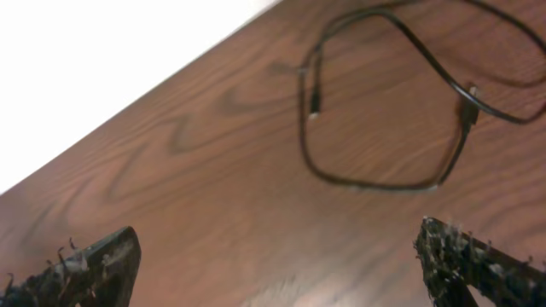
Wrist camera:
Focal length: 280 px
> What's the depth of the surface at (14,63) in this frame? Reply in plain English.
Relative to the camera, the surface at (14,63) sits at a depth of 10.4 in.
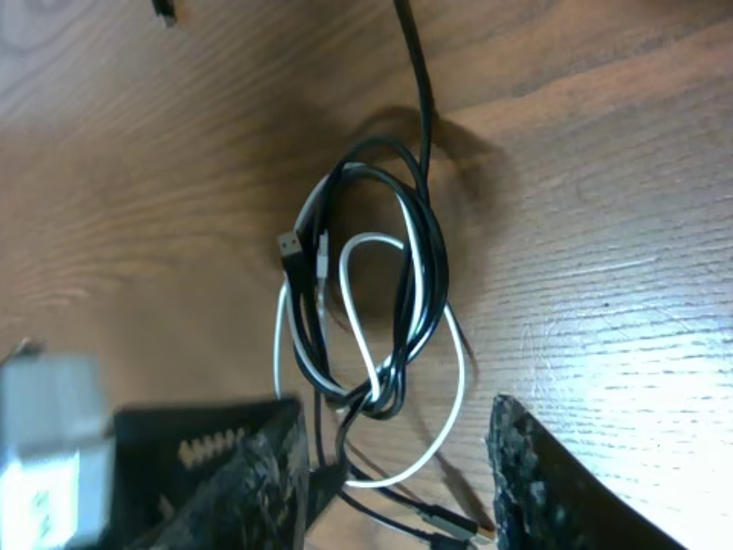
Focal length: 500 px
> What's the depth of the surface at (251,80) in this frame? Reply in plain English.
Relative to the camera, the surface at (251,80) sits at a depth of 11.4 in.
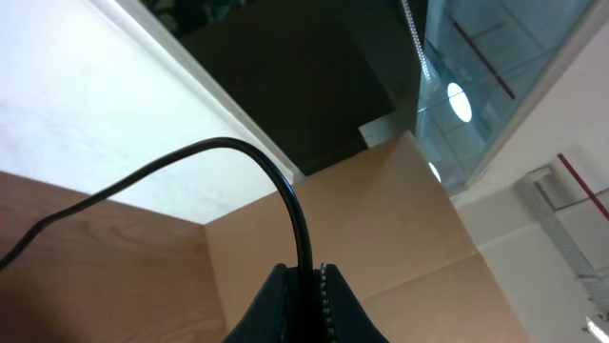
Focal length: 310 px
> What's the depth of the surface at (558,218) in this frame? Reply in plain English.
Relative to the camera, the surface at (558,218) sits at a depth of 108.2 in.
